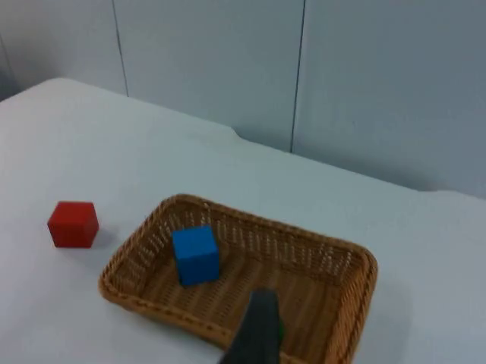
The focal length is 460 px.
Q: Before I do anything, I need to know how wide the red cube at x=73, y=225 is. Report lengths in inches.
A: 2.7
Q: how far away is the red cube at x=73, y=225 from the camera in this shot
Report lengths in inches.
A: 24.6
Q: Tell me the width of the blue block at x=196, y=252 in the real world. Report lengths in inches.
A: 2.0
